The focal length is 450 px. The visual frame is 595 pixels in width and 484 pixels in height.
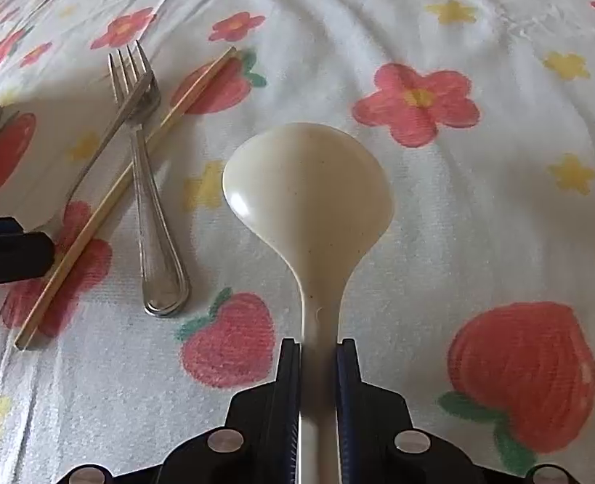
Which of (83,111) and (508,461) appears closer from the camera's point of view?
(508,461)

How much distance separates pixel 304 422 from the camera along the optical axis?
0.336 ft

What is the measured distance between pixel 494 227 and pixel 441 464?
0.099 metres

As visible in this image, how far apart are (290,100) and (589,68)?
0.154 meters

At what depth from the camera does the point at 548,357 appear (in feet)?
0.390

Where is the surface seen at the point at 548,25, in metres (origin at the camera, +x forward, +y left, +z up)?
(0.202, -0.140, 0.123)

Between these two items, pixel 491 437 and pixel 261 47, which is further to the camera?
pixel 261 47

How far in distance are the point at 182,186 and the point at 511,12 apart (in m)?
0.205

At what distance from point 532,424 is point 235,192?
113mm

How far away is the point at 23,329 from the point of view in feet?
0.537

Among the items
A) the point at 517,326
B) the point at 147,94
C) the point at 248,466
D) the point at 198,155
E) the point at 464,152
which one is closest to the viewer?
the point at 248,466

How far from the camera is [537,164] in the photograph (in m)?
0.156

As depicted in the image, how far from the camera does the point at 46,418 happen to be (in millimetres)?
145

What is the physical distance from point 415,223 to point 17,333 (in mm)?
175

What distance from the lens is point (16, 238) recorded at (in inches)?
5.90

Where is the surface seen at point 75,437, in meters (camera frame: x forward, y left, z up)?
(0.139, 0.082, -0.071)

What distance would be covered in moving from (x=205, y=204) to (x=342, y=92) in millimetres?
82

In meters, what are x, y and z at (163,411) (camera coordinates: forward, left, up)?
(0.138, 0.045, -0.057)

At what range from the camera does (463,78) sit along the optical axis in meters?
0.189

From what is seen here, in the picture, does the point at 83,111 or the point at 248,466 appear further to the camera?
the point at 83,111

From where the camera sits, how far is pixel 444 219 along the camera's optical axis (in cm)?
15.3

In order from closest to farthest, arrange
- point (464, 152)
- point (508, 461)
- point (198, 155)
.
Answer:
point (508, 461) < point (464, 152) < point (198, 155)

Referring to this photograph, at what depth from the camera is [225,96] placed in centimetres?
21.8
